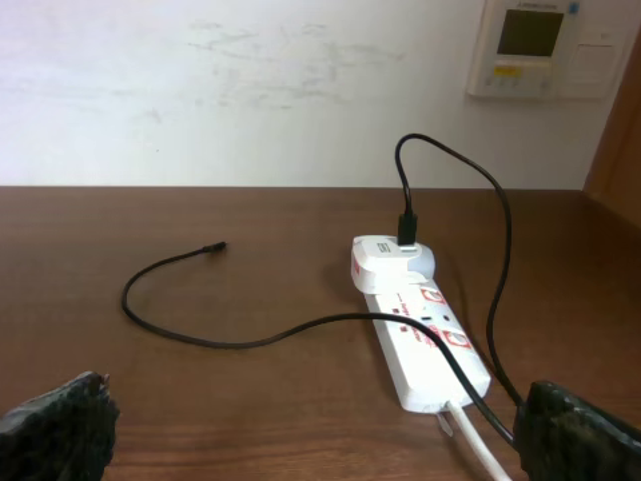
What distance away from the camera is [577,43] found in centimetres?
57.0

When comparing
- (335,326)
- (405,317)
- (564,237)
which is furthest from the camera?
(564,237)

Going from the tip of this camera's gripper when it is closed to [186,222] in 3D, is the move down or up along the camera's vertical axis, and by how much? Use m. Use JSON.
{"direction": "up", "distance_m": 0.056}

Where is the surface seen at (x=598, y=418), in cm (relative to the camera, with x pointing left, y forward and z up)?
(-4.6, 7.2, -3.0)

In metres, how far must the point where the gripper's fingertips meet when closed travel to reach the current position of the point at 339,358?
0.251

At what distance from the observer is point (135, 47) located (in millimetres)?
506

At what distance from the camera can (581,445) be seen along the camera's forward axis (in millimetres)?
74

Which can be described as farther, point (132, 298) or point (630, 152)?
point (630, 152)

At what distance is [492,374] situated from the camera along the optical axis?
336mm

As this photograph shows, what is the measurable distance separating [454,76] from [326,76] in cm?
17.5

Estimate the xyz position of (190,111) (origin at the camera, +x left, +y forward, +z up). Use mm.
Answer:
(167, 552, 165)

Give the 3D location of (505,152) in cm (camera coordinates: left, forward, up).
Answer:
(-27.8, 65.0, 13.2)

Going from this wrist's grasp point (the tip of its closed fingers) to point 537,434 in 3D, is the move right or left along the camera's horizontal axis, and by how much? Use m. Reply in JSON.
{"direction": "right", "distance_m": 0.045}

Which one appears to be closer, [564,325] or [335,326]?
[335,326]

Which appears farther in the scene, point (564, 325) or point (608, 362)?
point (564, 325)

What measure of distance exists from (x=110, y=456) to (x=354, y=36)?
0.542 meters

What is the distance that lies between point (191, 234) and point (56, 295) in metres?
0.151

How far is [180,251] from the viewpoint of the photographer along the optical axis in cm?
45.7

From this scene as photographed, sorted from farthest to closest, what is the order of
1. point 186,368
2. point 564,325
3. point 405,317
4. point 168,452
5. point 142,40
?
point 142,40 → point 564,325 → point 405,317 → point 186,368 → point 168,452

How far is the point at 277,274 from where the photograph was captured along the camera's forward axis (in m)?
0.432

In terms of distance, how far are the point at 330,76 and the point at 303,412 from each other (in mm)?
421

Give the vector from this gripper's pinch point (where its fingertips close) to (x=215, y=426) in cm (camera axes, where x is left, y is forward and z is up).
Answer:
(6.7, 18.3, -8.5)

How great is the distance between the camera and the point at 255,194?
0.597m

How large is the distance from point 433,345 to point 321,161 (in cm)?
35.8

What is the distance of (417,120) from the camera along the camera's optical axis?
0.604 meters

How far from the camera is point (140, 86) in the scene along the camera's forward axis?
528 mm
